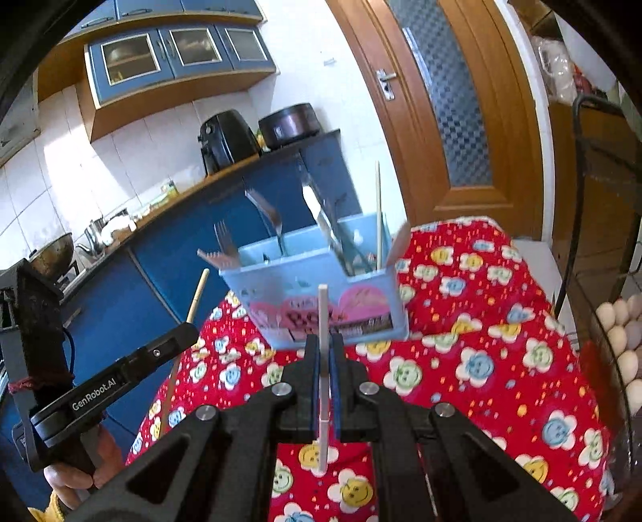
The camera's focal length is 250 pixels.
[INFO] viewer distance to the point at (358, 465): 6.6 inches
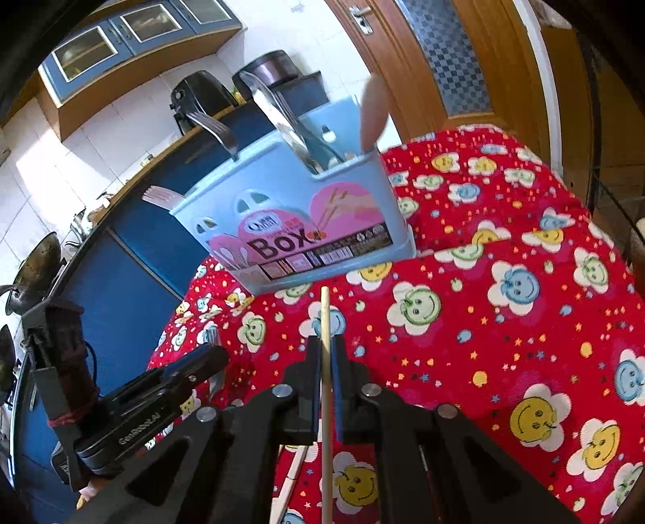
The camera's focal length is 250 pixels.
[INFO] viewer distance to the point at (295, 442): 2.7 inches
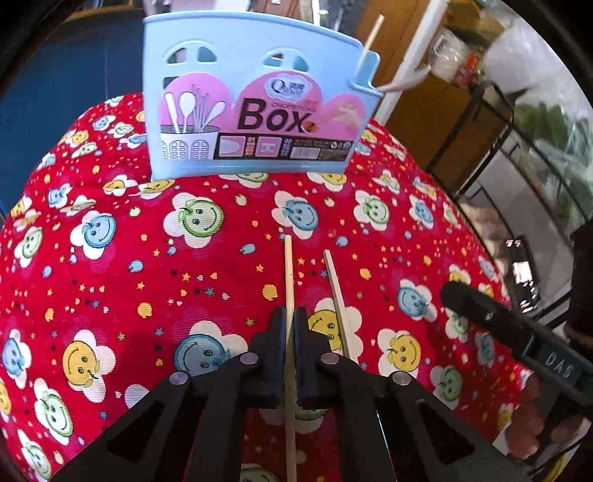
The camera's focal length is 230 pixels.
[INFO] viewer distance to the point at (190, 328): 4.3 inches
